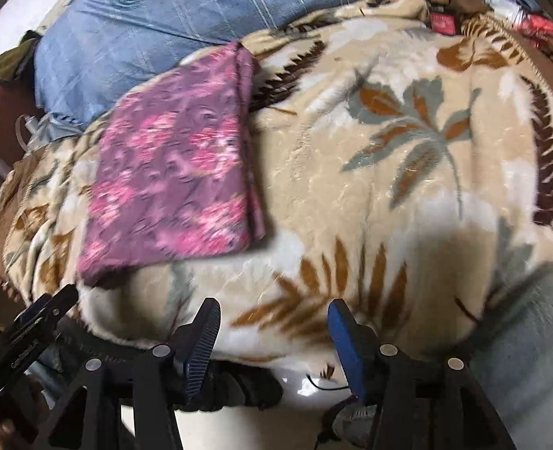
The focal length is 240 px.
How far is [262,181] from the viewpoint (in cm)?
18.7

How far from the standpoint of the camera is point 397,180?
15.5 cm

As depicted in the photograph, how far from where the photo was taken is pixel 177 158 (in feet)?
0.632

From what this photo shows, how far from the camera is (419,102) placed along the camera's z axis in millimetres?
172

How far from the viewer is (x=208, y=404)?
1.094ft

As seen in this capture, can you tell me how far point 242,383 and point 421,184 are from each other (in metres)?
0.461

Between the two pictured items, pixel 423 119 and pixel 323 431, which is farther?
pixel 323 431

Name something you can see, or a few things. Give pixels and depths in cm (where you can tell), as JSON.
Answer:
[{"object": "cloth", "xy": [171, 170], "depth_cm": 19.2}, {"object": "grey-clad leg", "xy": [536, 349]}]

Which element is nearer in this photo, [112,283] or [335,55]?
[112,283]

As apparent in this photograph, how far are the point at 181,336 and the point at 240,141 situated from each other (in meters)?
0.143

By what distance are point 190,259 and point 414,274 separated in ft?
0.556

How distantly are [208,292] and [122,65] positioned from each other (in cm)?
58.6

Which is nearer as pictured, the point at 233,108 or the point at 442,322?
the point at 442,322

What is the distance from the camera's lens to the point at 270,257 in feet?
0.564

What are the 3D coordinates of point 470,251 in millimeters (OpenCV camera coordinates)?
(126, 15, 119)

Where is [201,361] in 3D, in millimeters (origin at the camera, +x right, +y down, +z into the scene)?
(-28, 50, 77)

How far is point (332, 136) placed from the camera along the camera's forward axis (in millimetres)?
180

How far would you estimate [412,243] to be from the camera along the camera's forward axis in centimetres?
14.2
